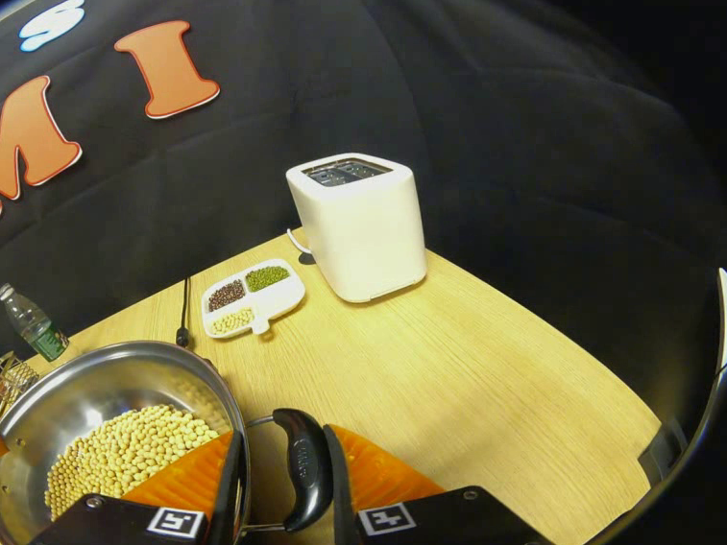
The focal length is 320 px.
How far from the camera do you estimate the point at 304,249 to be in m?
0.533

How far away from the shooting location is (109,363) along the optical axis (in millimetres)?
182

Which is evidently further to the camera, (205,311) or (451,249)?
(451,249)

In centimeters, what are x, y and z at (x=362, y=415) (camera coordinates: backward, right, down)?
(-24.6, 0.6, 14.2)

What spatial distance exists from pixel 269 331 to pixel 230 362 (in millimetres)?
68

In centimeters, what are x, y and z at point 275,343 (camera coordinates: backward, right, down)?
(-35.2, -10.5, 9.7)

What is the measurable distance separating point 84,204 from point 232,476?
683 millimetres

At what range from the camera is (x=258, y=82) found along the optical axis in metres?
0.529

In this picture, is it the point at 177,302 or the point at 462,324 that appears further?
the point at 177,302

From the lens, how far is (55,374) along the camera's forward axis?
0.509 feet

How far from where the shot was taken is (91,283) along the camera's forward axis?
1.631 ft

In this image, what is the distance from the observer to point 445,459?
0.194 meters

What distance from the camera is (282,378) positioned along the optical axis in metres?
0.301

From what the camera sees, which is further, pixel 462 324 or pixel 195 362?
pixel 462 324

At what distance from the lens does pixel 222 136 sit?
0.547m

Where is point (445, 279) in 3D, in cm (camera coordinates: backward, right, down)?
(-39.0, 10.7, 0.9)

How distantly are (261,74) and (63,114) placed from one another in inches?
17.58

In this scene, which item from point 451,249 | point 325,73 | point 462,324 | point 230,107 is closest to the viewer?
point 462,324

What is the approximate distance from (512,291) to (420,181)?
1.418 feet

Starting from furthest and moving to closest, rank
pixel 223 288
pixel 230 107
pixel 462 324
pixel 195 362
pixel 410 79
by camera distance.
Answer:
pixel 410 79 > pixel 230 107 > pixel 223 288 > pixel 462 324 > pixel 195 362

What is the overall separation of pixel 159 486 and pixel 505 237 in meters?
0.851

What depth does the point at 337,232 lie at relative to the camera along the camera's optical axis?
314 mm

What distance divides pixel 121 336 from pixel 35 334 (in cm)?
17.7
